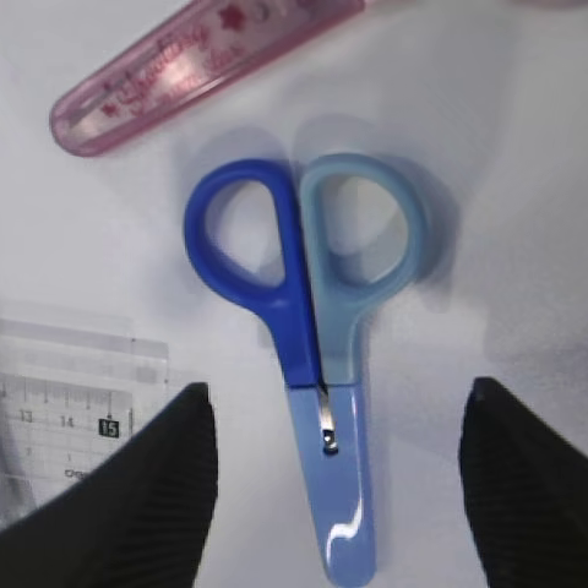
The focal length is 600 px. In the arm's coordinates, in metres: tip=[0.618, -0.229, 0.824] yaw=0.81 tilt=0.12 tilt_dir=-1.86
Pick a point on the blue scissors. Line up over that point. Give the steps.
Blue scissors: pixel (315, 369)
Where the gripper would land: (342, 341)
Gap right in the picture ≈ -0.007 m
Gap up in the picture ≈ -0.008 m
Picture right, in the arm's axes = (cos(yaw), sin(yaw)) = (cos(0.81), sin(0.81)) = (0.689, 0.724)
Picture up, in the arm's axes = (-sin(yaw), cos(yaw)) = (-0.724, 0.689)
Move = gap right × picture right + gap up × picture up = -0.007 × (0.689, 0.724) + (-0.008) × (-0.724, 0.689) = (0.001, -0.011) m
New position = tip + move = (0.618, -0.229) + (0.001, -0.011) = (0.619, -0.240) m
Distance to move = √(0.001² + (-0.011)²) = 0.011 m
Lined up to begin with (within 0.02 m)? 0.011 < 0.02, so yes
